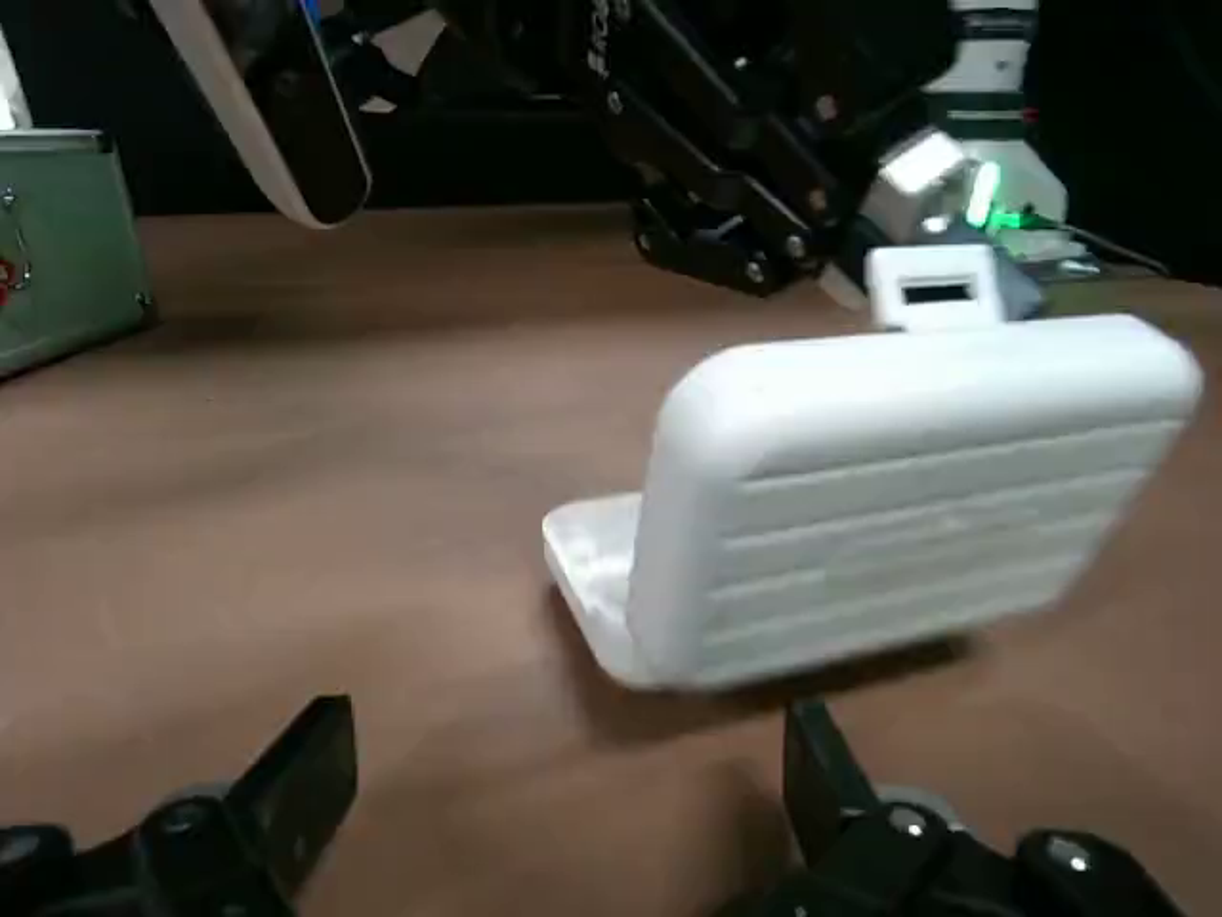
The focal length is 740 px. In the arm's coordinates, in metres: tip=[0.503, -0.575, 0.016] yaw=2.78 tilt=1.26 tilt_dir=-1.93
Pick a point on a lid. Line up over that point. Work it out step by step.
Lid: at (915, 497)
Spot straight below the gripper: (577, 759)
Error right in the picture ~ 0.063 m
Error up in the picture ~ -0.001 m
Picture right, in the arm's axes = (cos(yaw), sin(yaw)) = (cos(2.78), sin(2.78)) = (-0.935, 0.354)
Picture up, in the arm's axes = (-sin(yaw), cos(yaw)) = (-0.354, -0.935)
Move = error right * picture right + error up * picture up = 0.063 * (-0.935, 0.354) + (-0.001) * (-0.354, -0.935) = (-0.059, 0.023) m
Target = tip + move = (0.503, -0.575) + (-0.059, 0.023) = (0.444, -0.552) m
Length of the move = sqrt((-0.059)**2 + 0.023**2) = 0.063 m
Already lined up (within 0.02 m)? 0.063 >= 0.02, so no
